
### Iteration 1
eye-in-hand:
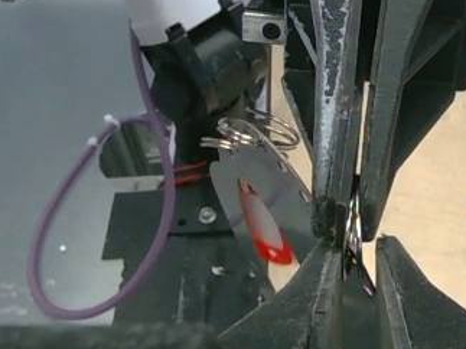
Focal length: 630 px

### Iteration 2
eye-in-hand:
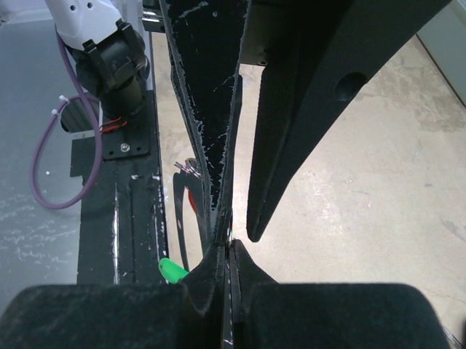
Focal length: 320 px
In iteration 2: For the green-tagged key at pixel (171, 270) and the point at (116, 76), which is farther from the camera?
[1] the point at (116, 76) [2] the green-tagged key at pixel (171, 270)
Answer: 1

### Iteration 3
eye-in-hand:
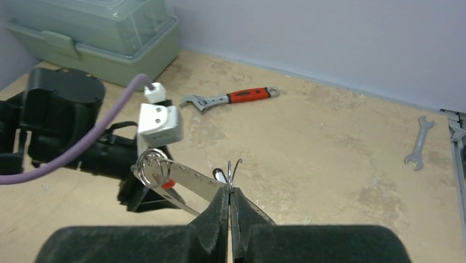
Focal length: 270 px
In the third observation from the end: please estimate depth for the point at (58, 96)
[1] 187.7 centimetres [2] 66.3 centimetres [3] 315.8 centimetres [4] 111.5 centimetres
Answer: 2

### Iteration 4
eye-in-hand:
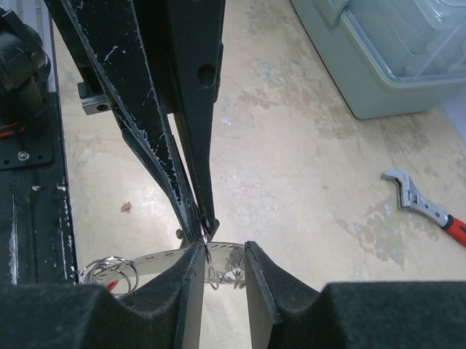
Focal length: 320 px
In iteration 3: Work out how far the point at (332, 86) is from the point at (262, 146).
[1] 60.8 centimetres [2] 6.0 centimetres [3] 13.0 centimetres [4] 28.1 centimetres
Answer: 4
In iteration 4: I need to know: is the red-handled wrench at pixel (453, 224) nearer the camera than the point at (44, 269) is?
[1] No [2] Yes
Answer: 1

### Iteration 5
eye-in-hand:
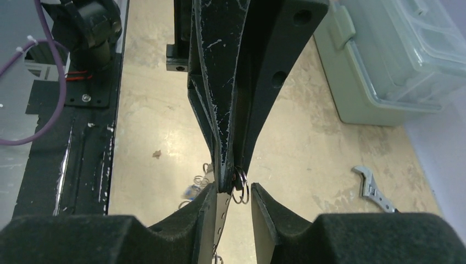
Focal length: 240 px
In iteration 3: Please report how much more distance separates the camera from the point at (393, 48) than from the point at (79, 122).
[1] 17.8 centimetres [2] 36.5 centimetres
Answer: 2

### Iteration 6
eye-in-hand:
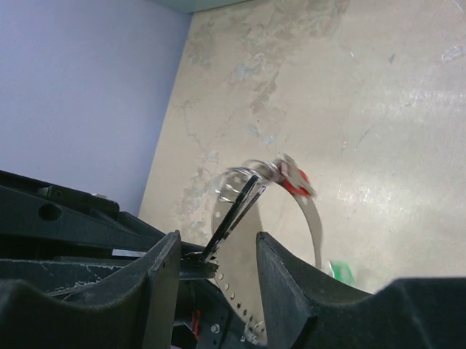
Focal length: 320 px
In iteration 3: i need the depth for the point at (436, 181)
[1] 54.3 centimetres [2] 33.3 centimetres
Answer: 1
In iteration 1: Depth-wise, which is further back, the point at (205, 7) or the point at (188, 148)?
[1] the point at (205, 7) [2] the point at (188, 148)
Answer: 2
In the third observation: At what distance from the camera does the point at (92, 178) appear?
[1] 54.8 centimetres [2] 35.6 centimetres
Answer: 1
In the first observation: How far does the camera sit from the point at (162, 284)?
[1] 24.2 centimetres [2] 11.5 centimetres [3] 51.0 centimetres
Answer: 3
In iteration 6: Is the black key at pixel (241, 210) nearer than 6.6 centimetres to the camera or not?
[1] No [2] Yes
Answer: 1
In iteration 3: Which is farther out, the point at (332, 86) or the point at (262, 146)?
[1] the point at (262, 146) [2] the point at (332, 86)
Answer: 2
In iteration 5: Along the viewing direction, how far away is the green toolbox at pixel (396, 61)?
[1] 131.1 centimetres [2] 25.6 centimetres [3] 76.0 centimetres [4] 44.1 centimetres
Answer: 4
